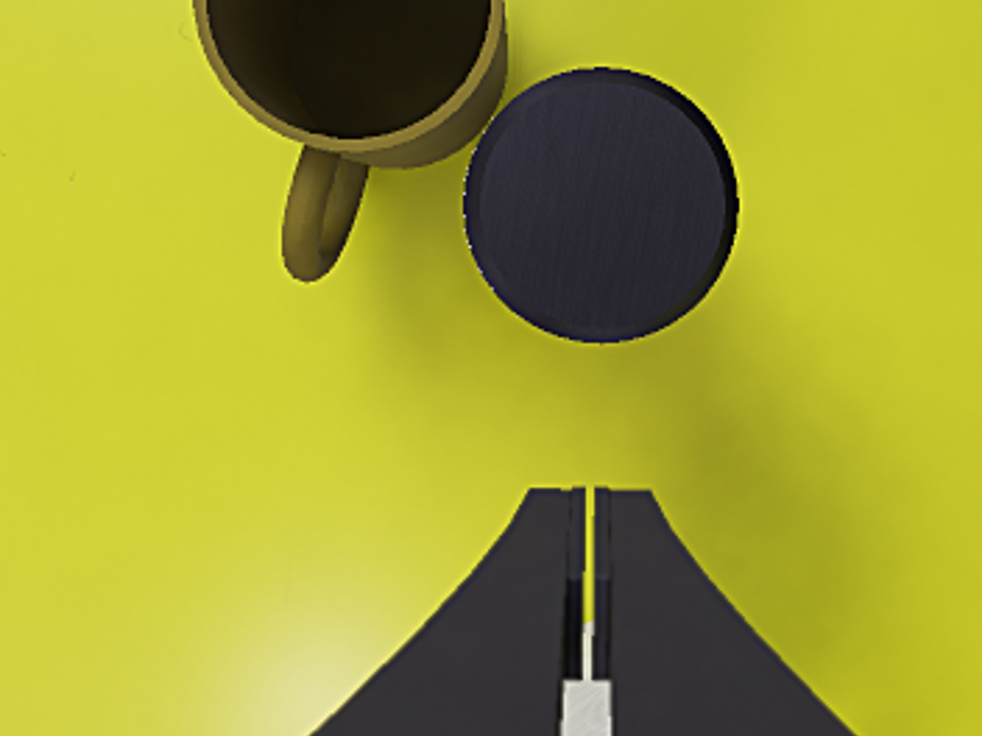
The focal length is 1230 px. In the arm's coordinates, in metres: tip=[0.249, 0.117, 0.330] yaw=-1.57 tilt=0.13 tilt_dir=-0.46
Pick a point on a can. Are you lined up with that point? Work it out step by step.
Can: pixel (601, 204)
Where the gripper would land: (548, 340)
Offset right in the picture ≈ 0.009 m
Offset up in the picture ≈ 0.044 m
Picture right, in the arm's axes = (cos(yaw), sin(yaw)) = (cos(-1.57), sin(-1.57)) = (0.001, -1.000)
Picture up, in the arm's axes = (-sin(yaw), cos(yaw)) = (1.000, 0.001)
Move = offset right × picture right + offset up × picture up = 0.009 × (0.001, -1.000) + 0.044 × (1.000, 0.001) = (0.044, -0.009) m
Target = tip + move = (0.249, 0.117) + (0.044, -0.009) = (0.293, 0.108) m
Distance to move = √(0.044² + (-0.009)²) = 0.045 m
Lined up (within 0.02 m)? 0.045 ≥ 0.02, so no
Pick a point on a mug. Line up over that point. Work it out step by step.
Mug: pixel (352, 26)
Where the gripper would land: (548, 340)
Offset right in the picture ≈ -0.065 m
Offset up in the picture ≈ 0.102 m
Picture right, in the arm's axes = (cos(yaw), sin(yaw)) = (cos(-1.57), sin(-1.57)) = (0.001, -1.000)
Picture up, in the arm's axes = (-sin(yaw), cos(yaw)) = (1.000, 0.001)
Move = offset right × picture right + offset up × picture up = -0.065 × (0.001, -1.000) + 0.102 × (1.000, 0.001) = (0.102, 0.065) m
Target = tip + move = (0.249, 0.117) + (0.102, 0.065) = (0.351, 0.182) m
Distance to move = √(0.102² + 0.065²) = 0.121 m
Lined up before the move (within 0.02 m)? 0.121 ≥ 0.02, so no
